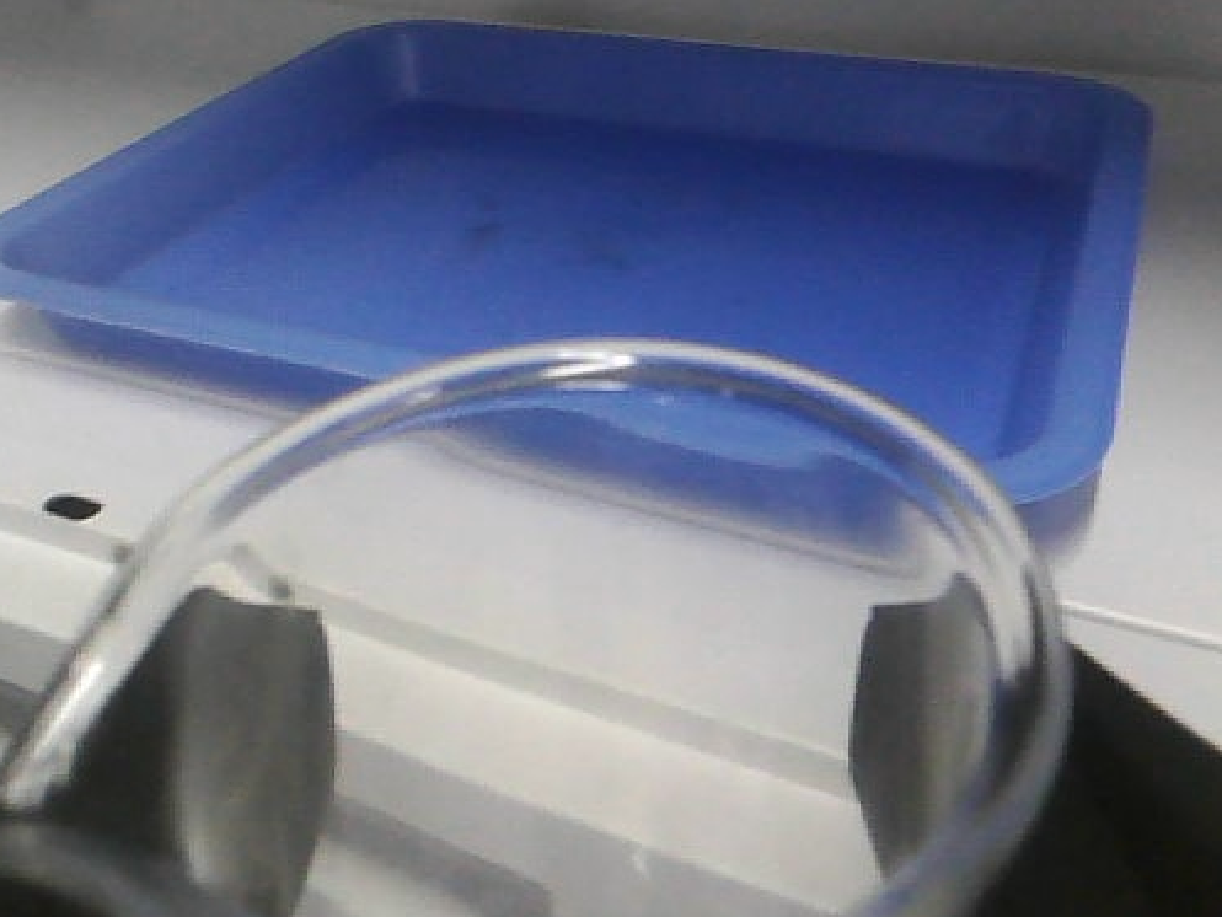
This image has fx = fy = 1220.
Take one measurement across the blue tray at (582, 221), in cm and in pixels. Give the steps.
Real span ~ 32.4 cm
Edges: (118, 153), (1128, 301)
Span in the image = sqrt((1128 - 118)**2 + (301 - 153)**2) = 1021 px
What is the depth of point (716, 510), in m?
0.279
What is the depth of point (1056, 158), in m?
0.444
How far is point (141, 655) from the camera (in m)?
0.095
